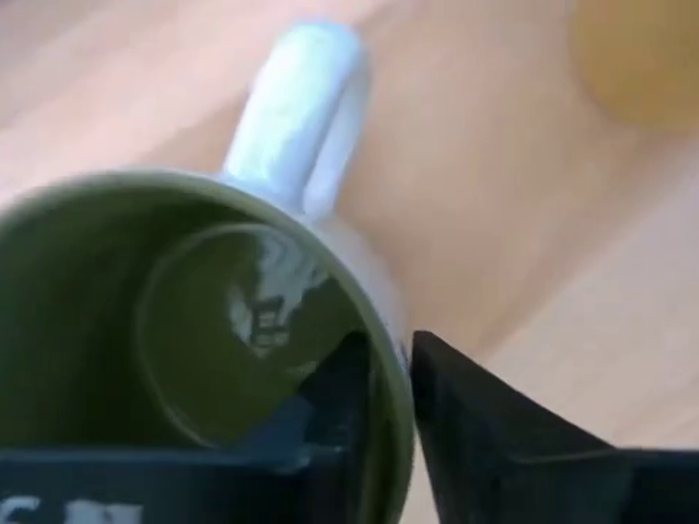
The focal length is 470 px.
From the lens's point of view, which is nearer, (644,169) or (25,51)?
(644,169)

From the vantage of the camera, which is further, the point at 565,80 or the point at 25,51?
the point at 25,51

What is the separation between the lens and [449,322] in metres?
0.170

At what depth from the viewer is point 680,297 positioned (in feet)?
0.539

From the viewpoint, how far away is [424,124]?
166 mm

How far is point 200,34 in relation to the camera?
0.206 metres

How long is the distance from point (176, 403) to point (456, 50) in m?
0.152

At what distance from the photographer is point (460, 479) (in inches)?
2.85

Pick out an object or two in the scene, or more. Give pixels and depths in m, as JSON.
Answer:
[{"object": "handle", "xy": [297, 108], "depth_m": 0.085}]

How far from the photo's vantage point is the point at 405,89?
6.53 inches

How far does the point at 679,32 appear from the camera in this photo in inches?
6.27

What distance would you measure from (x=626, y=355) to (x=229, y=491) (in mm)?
171

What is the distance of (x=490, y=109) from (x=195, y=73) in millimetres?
128

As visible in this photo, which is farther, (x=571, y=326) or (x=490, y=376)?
(x=571, y=326)

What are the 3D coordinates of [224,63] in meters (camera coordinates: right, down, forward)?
(-0.055, -0.087, 0.206)

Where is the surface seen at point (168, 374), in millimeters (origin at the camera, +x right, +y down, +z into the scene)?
(-58, 36, 149)

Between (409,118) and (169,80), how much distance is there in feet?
0.373

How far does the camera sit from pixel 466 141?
0.542ft
